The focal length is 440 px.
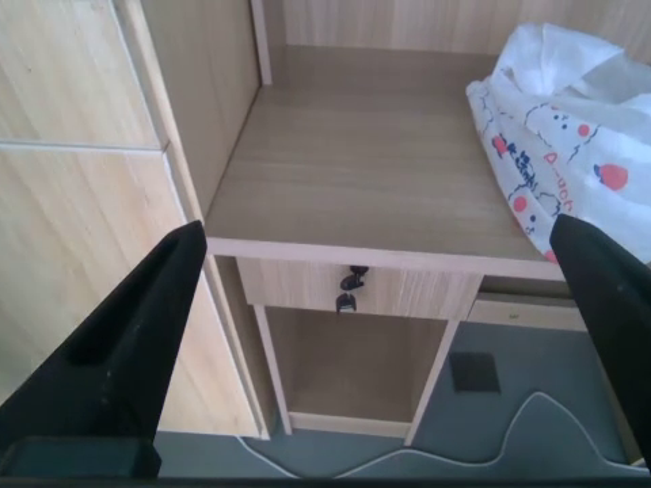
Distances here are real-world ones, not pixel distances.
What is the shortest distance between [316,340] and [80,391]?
944 mm

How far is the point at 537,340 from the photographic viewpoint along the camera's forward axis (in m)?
1.166

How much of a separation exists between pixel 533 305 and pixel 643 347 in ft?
1.553

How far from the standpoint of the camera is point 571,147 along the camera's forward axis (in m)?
0.453

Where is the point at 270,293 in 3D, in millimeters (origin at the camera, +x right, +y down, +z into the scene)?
(-68, 62, 558)

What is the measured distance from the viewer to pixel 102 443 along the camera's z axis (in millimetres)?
66

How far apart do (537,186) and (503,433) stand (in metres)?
0.759

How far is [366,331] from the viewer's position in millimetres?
1015

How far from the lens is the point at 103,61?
1.184 feet

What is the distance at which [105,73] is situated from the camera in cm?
36.7

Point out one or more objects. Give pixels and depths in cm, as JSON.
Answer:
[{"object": "bag", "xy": [606, 122], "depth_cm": 42.1}, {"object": "key", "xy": [349, 288], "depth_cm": 51.5}]

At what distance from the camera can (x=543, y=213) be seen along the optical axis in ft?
1.514

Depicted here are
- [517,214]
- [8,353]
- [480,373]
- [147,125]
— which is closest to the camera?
[147,125]

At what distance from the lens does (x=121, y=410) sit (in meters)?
0.082

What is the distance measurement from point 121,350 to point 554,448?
1162mm

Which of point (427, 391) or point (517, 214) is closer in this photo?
point (517, 214)

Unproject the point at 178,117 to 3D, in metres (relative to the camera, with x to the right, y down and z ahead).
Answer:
(-0.131, -0.112, 0.407)

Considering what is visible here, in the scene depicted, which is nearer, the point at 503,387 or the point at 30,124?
the point at 30,124
